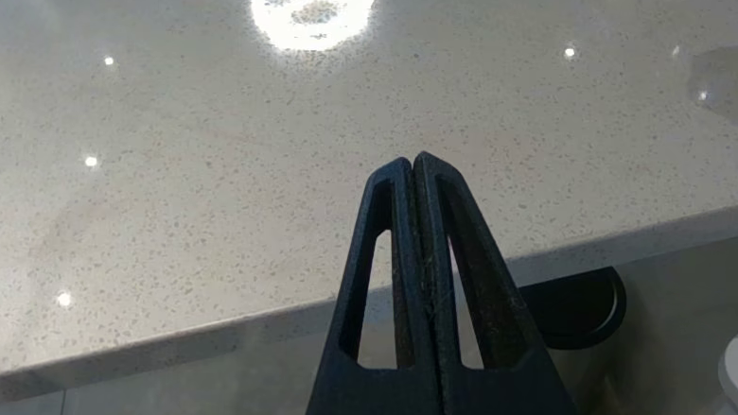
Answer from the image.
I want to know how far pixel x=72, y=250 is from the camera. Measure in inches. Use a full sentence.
From the viewpoint of this photo, pixel x=72, y=250 is 15.9 in away.
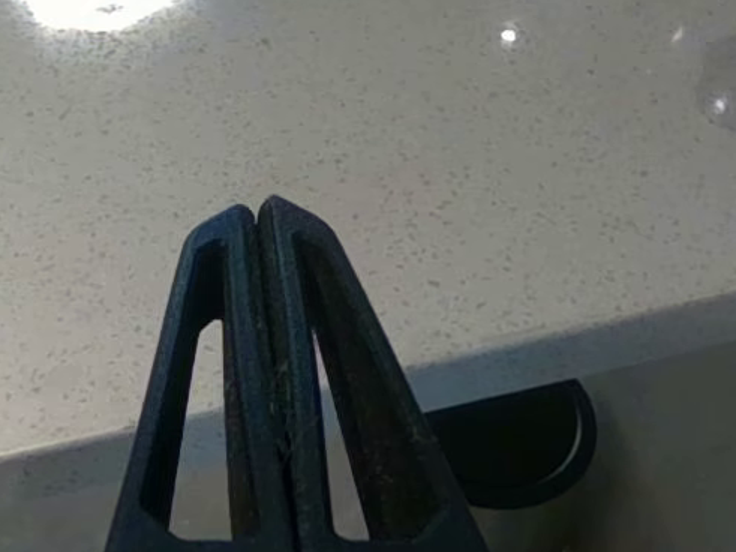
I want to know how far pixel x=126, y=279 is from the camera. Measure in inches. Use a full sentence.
From the viewpoint of this photo, pixel x=126, y=279 is 15.3 in away.
